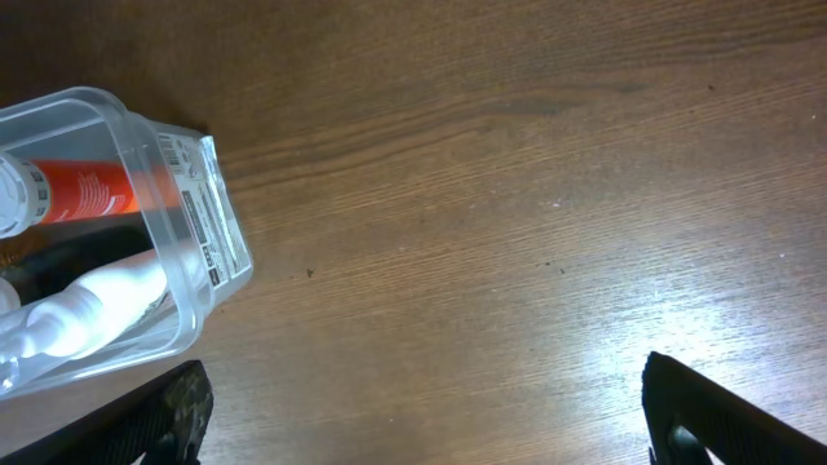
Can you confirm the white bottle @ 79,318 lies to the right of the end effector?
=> No.
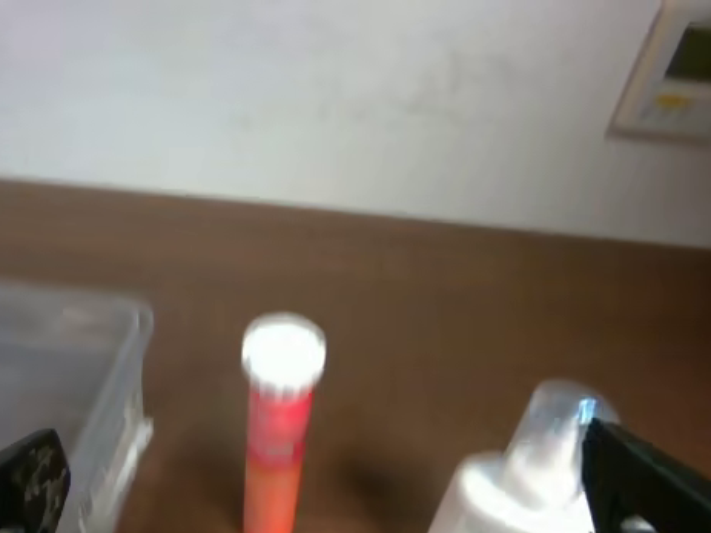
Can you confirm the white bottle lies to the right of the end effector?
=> Yes.
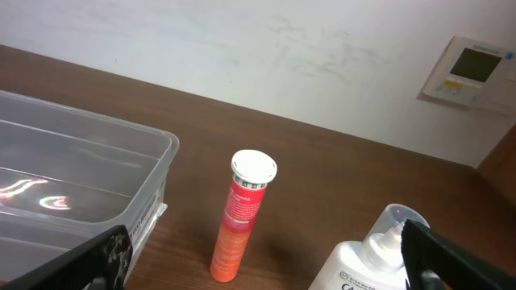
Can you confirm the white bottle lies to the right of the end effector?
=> Yes.
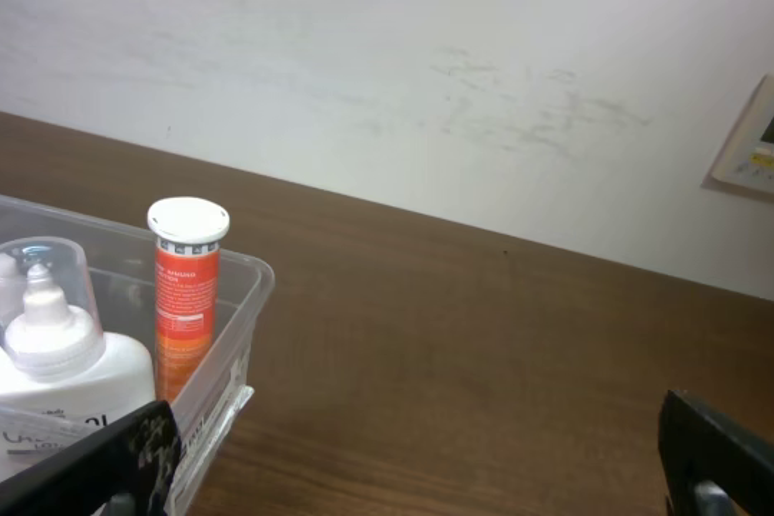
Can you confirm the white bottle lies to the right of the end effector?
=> No.
